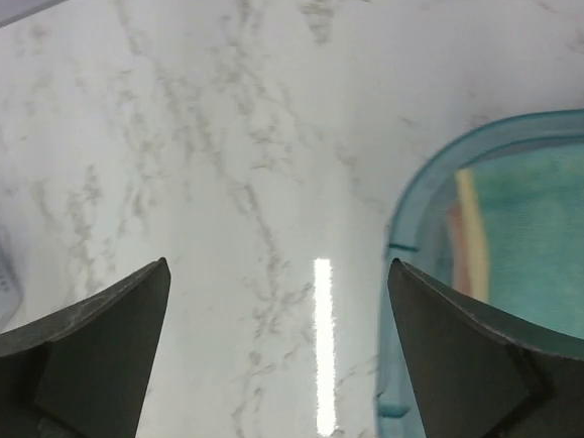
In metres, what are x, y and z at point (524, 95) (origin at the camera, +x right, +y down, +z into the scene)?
(0.164, -0.087, 0.279)

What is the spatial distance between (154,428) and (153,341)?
36.0 cm

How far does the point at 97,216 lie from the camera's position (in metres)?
0.467

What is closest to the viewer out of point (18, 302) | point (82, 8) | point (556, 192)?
point (556, 192)

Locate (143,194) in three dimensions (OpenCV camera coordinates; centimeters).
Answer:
(-16.5, -2.8, 43.4)

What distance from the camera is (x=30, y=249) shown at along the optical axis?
52.4 cm

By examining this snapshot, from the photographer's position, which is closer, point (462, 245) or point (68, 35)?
point (462, 245)

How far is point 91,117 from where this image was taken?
47.6 centimetres

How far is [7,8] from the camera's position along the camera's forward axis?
53.5cm

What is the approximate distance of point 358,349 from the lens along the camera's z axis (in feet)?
1.071

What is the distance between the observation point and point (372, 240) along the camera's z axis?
32.3 centimetres

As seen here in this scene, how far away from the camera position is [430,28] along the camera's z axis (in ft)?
1.007

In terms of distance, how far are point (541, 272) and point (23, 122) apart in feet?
2.054

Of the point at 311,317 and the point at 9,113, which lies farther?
the point at 9,113

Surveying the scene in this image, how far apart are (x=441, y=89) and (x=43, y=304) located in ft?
1.745

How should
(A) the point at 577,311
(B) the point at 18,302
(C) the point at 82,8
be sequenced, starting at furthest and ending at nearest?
(B) the point at 18,302, (C) the point at 82,8, (A) the point at 577,311

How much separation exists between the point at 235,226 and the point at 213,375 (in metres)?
0.151

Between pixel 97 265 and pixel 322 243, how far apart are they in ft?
0.948

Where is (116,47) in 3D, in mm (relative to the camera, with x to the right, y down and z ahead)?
(-208, -203, 459)

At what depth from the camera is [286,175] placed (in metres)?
0.358

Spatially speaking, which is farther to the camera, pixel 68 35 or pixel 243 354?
pixel 68 35

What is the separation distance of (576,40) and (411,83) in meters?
0.108

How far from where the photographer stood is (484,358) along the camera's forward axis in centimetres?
8.2
